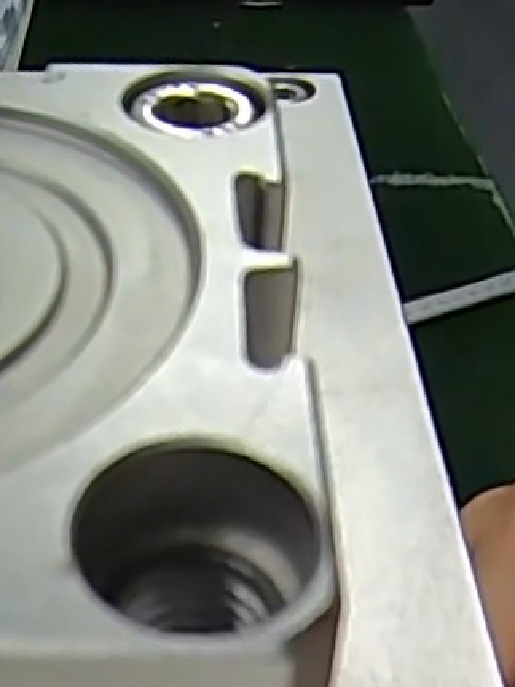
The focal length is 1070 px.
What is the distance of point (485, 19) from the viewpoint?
0.82 m

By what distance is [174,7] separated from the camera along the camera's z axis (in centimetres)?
85.3

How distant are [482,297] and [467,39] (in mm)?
327

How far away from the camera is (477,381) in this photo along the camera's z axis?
49.5cm

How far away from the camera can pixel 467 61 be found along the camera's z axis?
0.77m

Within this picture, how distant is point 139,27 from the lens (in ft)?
2.87

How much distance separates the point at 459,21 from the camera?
2.703ft

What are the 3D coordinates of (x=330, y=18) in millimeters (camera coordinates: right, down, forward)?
(58, -260, 842)

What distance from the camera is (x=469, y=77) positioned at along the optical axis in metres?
0.75

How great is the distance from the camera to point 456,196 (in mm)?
631

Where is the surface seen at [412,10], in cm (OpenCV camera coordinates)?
(12.3, -26.6, 84.3)

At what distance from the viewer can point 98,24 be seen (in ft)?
2.87

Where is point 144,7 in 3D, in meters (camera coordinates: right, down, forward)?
(-0.093, -0.277, 0.857)
